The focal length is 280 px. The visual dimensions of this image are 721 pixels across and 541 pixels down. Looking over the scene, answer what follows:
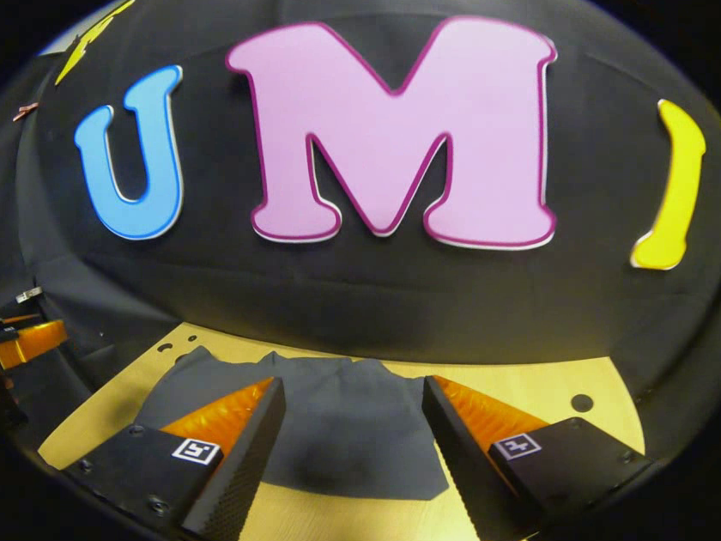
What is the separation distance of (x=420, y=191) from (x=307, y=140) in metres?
0.134

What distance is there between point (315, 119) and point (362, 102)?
0.173ft

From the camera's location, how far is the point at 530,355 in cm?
44.1

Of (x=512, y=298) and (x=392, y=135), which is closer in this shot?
(x=392, y=135)

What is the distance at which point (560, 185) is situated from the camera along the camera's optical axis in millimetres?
233

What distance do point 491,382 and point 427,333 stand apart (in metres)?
0.189

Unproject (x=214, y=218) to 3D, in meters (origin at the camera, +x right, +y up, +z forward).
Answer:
(-0.203, 0.081, 0.338)

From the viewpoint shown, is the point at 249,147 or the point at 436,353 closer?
the point at 249,147

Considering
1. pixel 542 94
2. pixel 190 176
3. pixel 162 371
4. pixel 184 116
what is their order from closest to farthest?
pixel 542 94 < pixel 184 116 < pixel 190 176 < pixel 162 371

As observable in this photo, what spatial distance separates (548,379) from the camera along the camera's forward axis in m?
0.417

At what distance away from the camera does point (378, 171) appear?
267mm

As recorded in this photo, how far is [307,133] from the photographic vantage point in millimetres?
251

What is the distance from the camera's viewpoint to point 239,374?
45.8 cm

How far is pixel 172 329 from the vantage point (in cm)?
62.8

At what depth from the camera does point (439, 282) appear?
0.351 metres

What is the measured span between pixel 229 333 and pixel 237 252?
31.8 cm

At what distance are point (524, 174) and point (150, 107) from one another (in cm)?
48.4

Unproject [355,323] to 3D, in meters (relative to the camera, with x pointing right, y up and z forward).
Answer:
(-0.007, -0.098, 0.442)

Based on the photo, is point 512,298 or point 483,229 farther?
point 512,298

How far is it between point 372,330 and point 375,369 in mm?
104

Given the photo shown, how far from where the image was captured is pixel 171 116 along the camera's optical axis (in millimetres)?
241

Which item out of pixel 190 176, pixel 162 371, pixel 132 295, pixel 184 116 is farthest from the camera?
pixel 132 295

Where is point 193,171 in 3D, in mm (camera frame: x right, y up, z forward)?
(-219, 148, 293)
